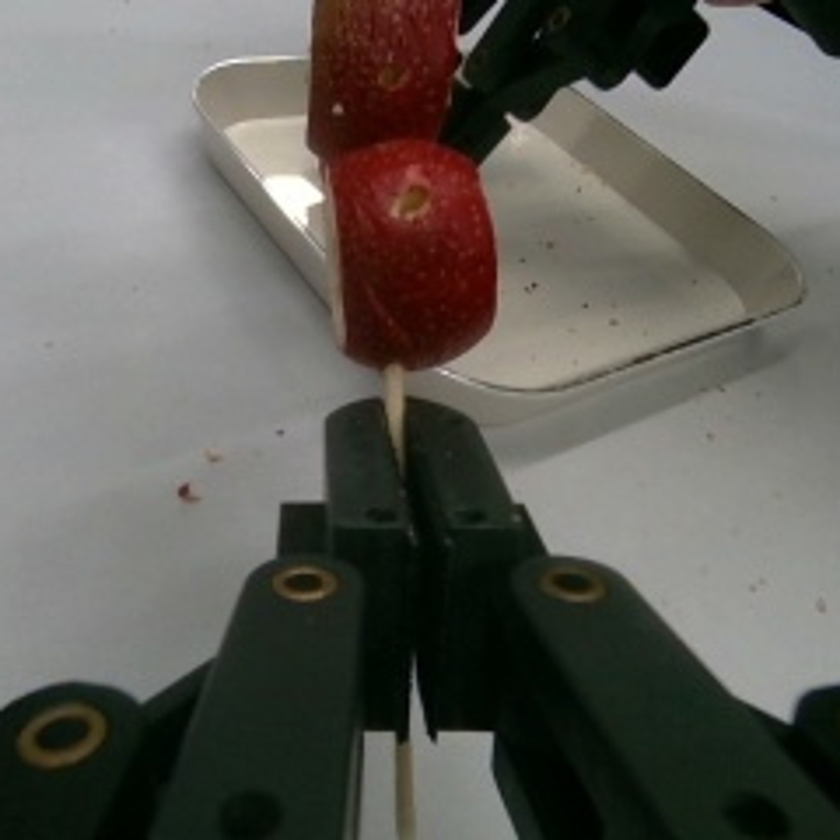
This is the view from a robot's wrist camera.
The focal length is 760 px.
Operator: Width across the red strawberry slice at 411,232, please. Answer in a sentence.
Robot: I'd say 0.019 m.
